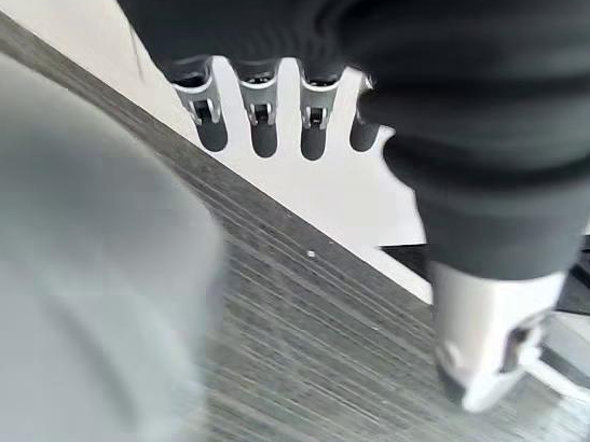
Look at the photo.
Query: I'm trying to tell which is farther from the camera, pixel [501, 331] or pixel [316, 413].
Result: pixel [316, 413]
Query: I'm trying to tell which is farther from the camera, pixel [257, 68] or pixel [29, 25].
Result: pixel [29, 25]
Query: I'm trying to tell which is farther from the camera, pixel [220, 196] or pixel [205, 38].
Result: pixel [220, 196]
Query: What's the depth of pixel [247, 82] in this frame, in meters? A rough figure will do. Number only.
Result: 0.14
Query: If you measured straight from pixel [316, 413] to pixel [29, 25] with a ruler, what would you get, in meters? A rough figure will do. Number only.
Result: 0.81
Query: What's the 3D distance pixel [220, 196] to pixel [205, 38], in meters? A rough figure will do. Number only.
Result: 0.53
